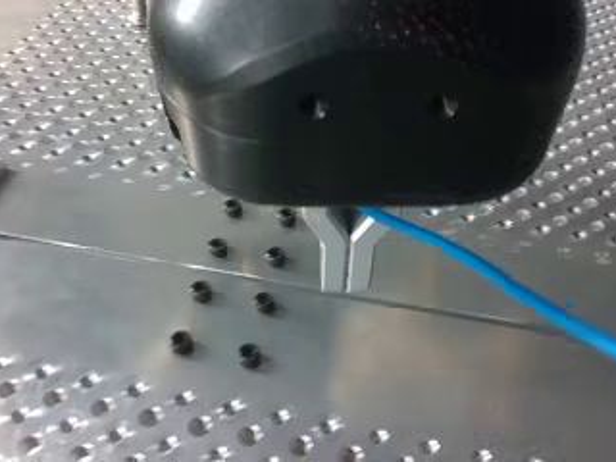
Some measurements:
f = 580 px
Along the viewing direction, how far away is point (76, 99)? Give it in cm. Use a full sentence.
Point (76, 99) has a depth from the camera of 38.5 cm.
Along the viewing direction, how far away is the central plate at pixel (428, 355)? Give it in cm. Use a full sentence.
The central plate at pixel (428, 355) has a depth from the camera of 26.0 cm.
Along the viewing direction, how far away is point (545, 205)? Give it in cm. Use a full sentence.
Point (545, 205) has a depth from the camera of 33.8 cm.
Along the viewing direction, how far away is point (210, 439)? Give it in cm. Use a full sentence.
Point (210, 439) has a depth from the camera of 22.5 cm.
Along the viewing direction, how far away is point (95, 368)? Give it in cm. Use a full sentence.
Point (95, 368) has a depth from the camera of 24.5 cm.
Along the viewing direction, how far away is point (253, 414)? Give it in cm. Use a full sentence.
Point (253, 414) has a depth from the camera of 23.4 cm.
